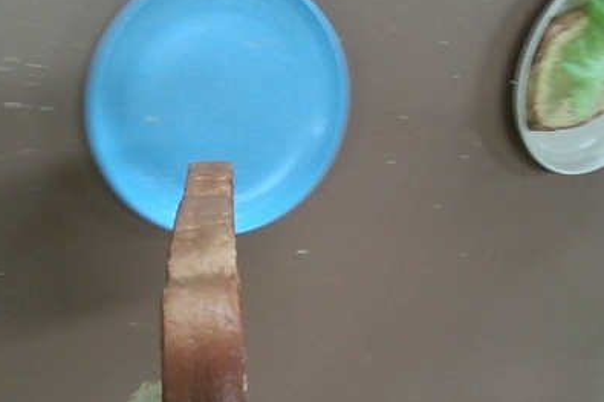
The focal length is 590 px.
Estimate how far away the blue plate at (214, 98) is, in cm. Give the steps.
Physical span ~ 20.4 cm
Edge pixels: (84, 99), (349, 99)
Span in the image = 349 - 84 = 265 px
Depth = focal length * physical span / span in the image = 590 * 20.4 / 265 = 45.4 cm
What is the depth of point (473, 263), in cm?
62.8
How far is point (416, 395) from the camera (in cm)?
67.5
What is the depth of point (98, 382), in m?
0.52
